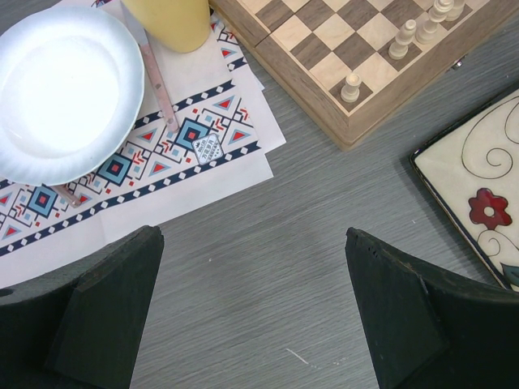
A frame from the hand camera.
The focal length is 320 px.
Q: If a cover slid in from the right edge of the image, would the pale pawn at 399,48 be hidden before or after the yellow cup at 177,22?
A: Before
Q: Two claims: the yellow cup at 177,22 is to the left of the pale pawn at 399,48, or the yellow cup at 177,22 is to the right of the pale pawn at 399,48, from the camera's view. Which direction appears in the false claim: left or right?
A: Right
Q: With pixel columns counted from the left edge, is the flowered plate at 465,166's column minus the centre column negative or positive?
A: Positive
